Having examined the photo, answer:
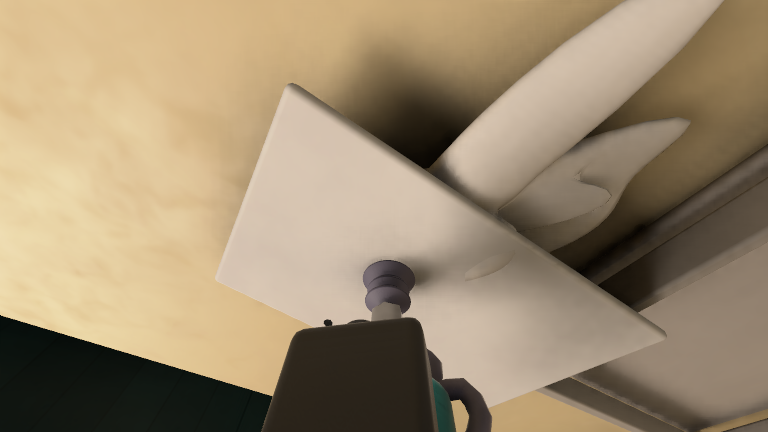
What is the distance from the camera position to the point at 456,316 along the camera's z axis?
140mm

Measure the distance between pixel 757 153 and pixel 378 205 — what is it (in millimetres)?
176

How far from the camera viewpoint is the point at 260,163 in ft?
0.345

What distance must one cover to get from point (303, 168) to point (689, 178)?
0.607ft

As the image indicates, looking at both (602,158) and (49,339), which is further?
(49,339)

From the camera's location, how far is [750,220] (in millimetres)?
117

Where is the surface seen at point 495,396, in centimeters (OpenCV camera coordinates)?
(7.3, 11.9, 17.9)

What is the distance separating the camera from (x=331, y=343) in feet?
0.200

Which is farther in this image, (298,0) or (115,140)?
(115,140)

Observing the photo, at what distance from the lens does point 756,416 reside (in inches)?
10.69

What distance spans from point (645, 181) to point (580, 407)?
6.53 inches

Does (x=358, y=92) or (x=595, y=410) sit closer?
(x=358, y=92)

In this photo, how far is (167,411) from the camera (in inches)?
60.96

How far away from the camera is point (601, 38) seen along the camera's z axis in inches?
2.99

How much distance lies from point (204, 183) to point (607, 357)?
228mm

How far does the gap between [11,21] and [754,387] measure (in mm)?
515

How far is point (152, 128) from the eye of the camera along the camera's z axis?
0.127 metres

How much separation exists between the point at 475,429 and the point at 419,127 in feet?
0.363

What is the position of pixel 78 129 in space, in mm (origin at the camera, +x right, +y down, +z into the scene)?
(-143, -40, 128)

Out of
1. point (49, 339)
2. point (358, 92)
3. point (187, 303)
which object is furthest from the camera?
point (49, 339)

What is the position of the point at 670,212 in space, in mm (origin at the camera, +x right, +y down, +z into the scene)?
(150, -2, 143)

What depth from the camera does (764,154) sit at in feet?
0.404

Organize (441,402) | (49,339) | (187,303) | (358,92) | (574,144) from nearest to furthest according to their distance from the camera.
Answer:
1. (441,402)
2. (574,144)
3. (358,92)
4. (187,303)
5. (49,339)
